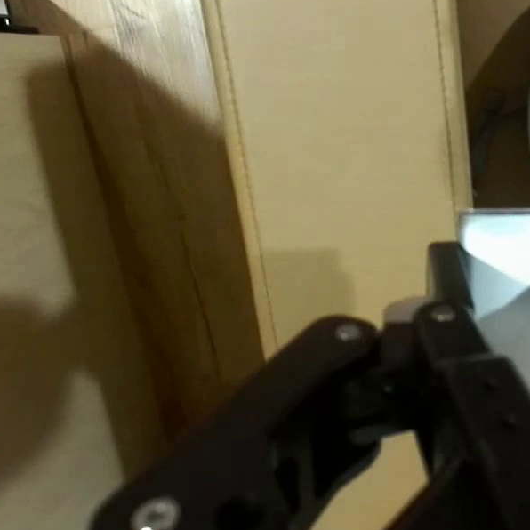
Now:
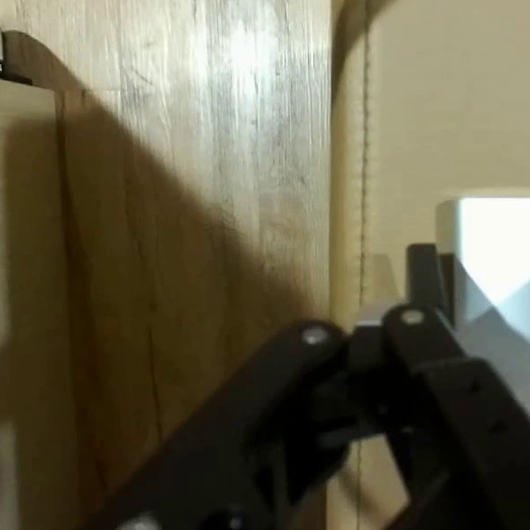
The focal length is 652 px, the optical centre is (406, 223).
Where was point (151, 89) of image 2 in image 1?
[143, 22]
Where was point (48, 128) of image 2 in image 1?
[60, 71]
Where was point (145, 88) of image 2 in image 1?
[137, 22]
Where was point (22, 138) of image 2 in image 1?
[39, 83]
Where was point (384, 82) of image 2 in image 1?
[235, 36]
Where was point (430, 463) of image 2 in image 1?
on the gripper
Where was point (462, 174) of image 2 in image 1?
[298, 92]
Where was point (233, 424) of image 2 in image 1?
on the gripper
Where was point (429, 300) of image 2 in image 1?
on the gripper
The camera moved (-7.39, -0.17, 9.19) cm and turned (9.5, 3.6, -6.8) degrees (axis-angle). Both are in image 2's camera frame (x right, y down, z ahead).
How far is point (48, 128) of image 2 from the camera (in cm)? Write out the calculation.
In image 1: (60, 71)
Lens distortion: small
Without the rotation = (60, 71) rotated by (-9.5, -3.6, 6.8) degrees = (32, 136)
Parallax in x = 32 - 48 = -16 px
Pixels from centre = 32 - 406 = -374 px
Depth = (focal length * move right - pixels from centre * move ahead) / parallax = (652 * (-7.39) - (-374) * 9.19) / (-16) = (-4818.28 - (-3437.06)) / (-16) = -1381.22 / (-16) = 86.3 cm
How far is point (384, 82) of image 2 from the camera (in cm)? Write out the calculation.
In image 1: (235, 36)
Lens distortion: small
Without the rotation = (235, 36) rotated by (-9.5, -3.6, 6.8) degrees = (214, 126)
Parallax in x = 214 - 384 = -170 px
Pixels from centre = 214 - 406 = -192 px
Depth = (focal length * move right - pixels from centre * move ahead) / parallax = (652 * (-7.39) - (-192) * 9.19) / (-170) = (-4818.28 - (-1764.48)) / (-170) = -3053.8 / (-170) = 18.0 cm
